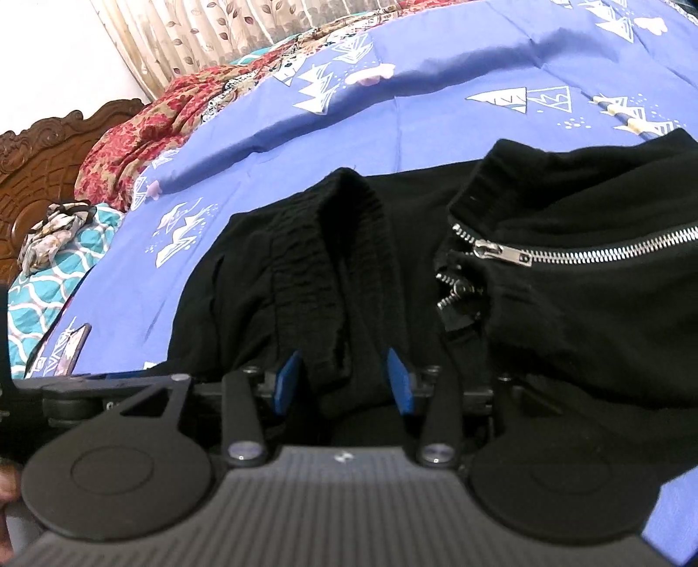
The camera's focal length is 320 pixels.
<question>Estimate the distance from the camera to the red floral blanket at pixel [144, 144].
1) 0.804m
2) 0.183m
3) 1.684m
4) 0.384m</question>
<answer>1) 0.804m</answer>
<question>Estimate how far from the lens the surface at [293, 280] is.
1) 0.246m
2) 0.162m
3) 0.375m
4) 0.106m</question>
<answer>2) 0.162m</answer>
<question>If I'm looking through this camera, how far away is the surface at [356, 39]?
1) 0.499m
2) 0.295m
3) 0.174m</question>
<answer>1) 0.499m</answer>
<question>What distance separates the surface at [390, 27] from the camera?
1) 0.464m
2) 0.273m</question>
<answer>1) 0.464m</answer>
<question>depth of the surface at [163, 331]
1) 0.280m
2) 0.460m
3) 0.170m</question>
<answer>1) 0.280m</answer>
